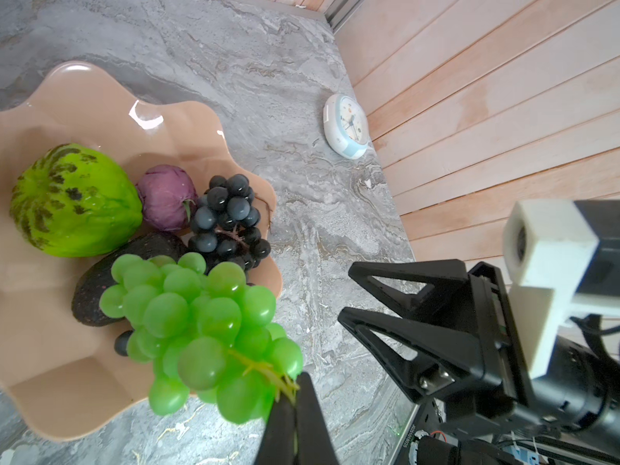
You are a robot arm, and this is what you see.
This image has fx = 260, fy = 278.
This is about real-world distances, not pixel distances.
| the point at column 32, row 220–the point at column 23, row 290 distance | 5.9cm |
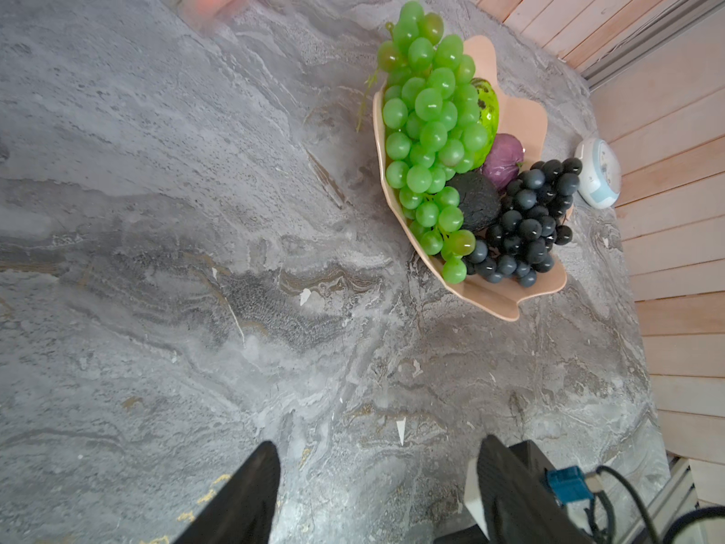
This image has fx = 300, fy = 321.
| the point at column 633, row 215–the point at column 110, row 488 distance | 83.6cm |
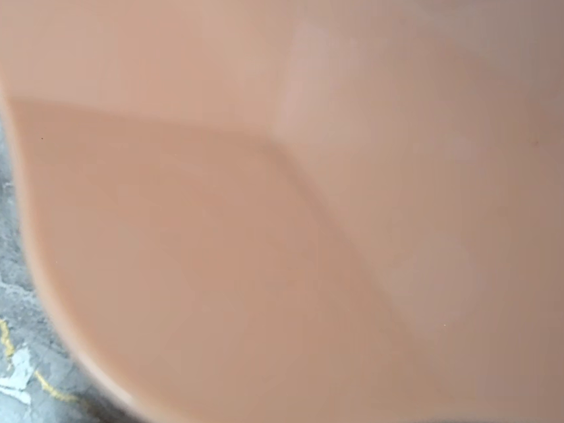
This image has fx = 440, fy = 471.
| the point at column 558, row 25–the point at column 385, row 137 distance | 4.7cm |
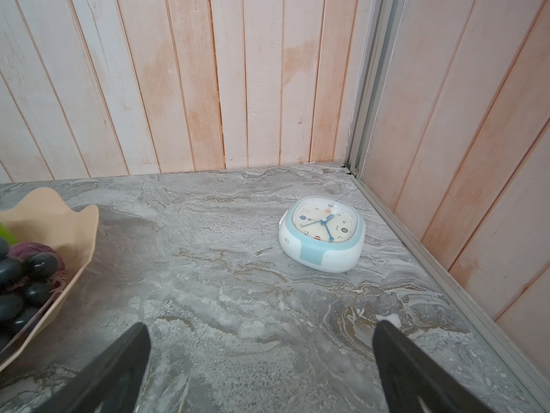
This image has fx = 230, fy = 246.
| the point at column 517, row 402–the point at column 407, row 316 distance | 7.8cm |
